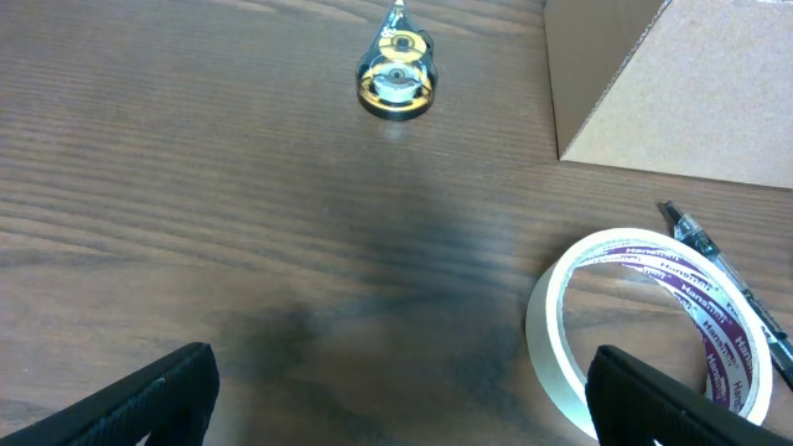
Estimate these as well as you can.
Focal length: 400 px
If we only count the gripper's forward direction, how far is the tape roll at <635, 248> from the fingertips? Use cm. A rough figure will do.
About 9 cm along the axis.
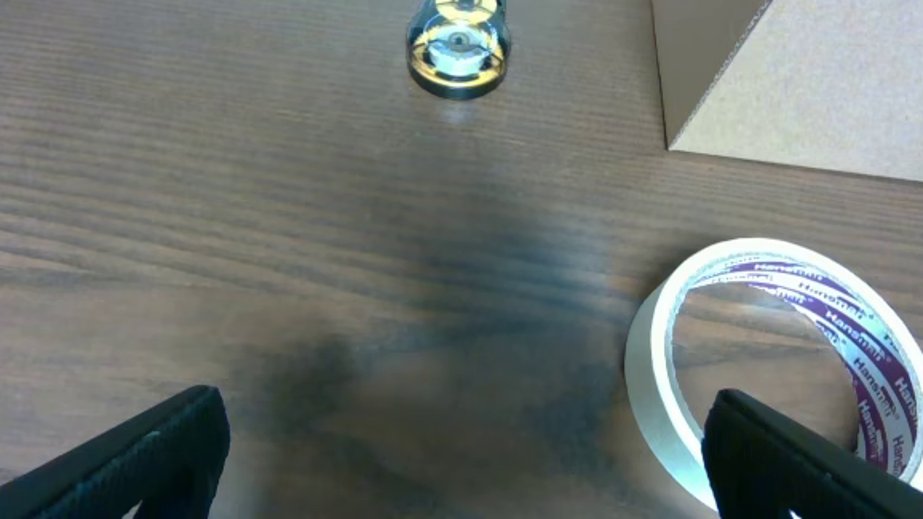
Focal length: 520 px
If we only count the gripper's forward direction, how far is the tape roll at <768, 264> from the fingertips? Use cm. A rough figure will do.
About 9 cm along the axis.
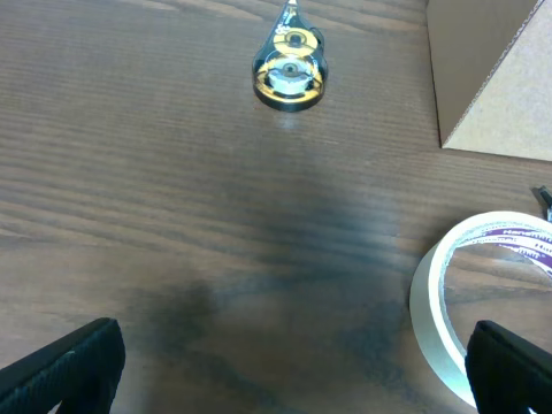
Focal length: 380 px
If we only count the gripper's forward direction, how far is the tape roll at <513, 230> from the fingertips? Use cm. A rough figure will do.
About 9 cm along the axis.
